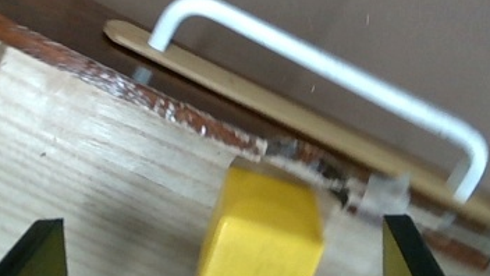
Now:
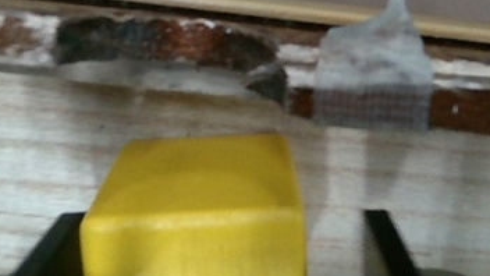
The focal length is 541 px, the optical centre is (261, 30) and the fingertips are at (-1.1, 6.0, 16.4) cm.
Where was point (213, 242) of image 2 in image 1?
[279, 245]
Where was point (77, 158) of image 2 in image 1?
[199, 165]
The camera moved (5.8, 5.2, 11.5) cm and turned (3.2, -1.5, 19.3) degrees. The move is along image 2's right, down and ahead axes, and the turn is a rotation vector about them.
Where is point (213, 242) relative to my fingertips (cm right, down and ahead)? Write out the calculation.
Match in image 1: (279, 245)
Lens distortion: small
Without the rotation = (279, 245) rotated by (-3.2, 1.5, -19.3) degrees = (371, 260)
Disparity in x = 371 - 213 = 158 px
Pixels from centre = 371 - 261 = 110 px
Depth = (focal length × move right - pixels from centre × move ahead) / disparity = (541 × 5.8 - 110 × 11.5) / 158 = (3137.8 - 1265) / 158 = 1872.8 / 158 = 11.9 cm
Right of the camera = (x - centre x) × depth / focal length = (213 - 261) × 11.9 / 541 = -1.1 cm
Down from the camera = (y - centre y) × depth / focal length = (242 - 30) × 11.9 / 541 = 4.7 cm
From the fingertips = (right, down, depth) - fingertips = (-1.1, 4.7, 11.9) - (-1.1, 6.0, 16.4) = (0.0, -1.3, -4.5) cm
Would closing now pinch that exact spot? maybe
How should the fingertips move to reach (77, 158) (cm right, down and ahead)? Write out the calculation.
Match in image 1: (199, 165)
Lens distortion: small
Without the rotation = (199, 165) rotated by (-3.2, 1.5, -19.3) degrees = (266, 208)
Disparity in x = 266 - 77 = 189 px
Pixels from centre = 266 - 261 = 5 px
Depth = (focal length × move right - pixels from centre × move ahead) / disparity = (541 × 5.8 - 5 × 11.5) / 189 = (3137.8 - 57.5) / 189 = 3080.3 / 189 = 16.3 cm
Right of the camera = (x - centre x) × depth / focal length = (77 - 261) × 16.3 / 541 = -5.5 cm
Down from the camera = (y - centre y) × depth / focal length = (158 - 30) × 16.3 / 541 = 3.9 cm
From the fingertips = (right, down, depth) - fingertips = (-5.5, 3.9, 16.3) - (-1.1, 6.0, 16.4) = (-4.4, -2.1, -0.1) cm
Would closing now pinch that exact spot? no
